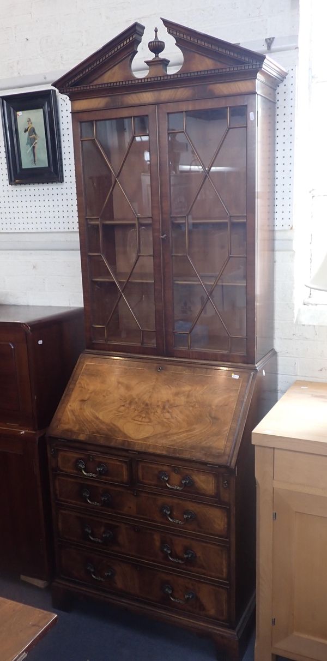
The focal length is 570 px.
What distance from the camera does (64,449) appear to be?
2441 mm

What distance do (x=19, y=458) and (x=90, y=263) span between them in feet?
3.14

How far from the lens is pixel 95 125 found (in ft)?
7.82

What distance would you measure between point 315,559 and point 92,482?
0.94 m

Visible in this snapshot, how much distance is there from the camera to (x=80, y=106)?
2.38m

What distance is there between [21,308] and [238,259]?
1.32 meters

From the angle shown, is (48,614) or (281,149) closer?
(48,614)

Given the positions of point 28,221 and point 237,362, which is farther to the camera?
point 28,221

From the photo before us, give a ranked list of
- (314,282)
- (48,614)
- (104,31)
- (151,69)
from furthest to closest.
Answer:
(104,31)
(151,69)
(314,282)
(48,614)

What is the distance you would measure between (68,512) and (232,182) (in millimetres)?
1542

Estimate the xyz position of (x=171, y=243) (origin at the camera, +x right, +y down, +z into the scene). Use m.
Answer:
(0.03, -0.35, 2.33)

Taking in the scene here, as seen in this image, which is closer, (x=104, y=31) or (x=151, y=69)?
(x=151, y=69)

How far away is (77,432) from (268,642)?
1.09 m

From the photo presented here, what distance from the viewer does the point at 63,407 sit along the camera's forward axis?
2.48 meters

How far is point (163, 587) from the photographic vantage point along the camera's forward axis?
2.31m

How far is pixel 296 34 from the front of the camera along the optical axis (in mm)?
2336

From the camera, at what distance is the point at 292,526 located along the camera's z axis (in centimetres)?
203

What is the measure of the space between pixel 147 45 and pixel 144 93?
0.59m

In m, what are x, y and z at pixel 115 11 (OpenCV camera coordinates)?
(-0.22, -1.50, 2.70)

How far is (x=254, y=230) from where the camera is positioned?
7.11 feet

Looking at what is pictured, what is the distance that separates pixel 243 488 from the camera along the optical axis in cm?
218

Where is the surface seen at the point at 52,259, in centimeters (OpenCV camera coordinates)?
(-60, -38, 308)

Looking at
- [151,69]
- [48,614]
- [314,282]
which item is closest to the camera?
[48,614]
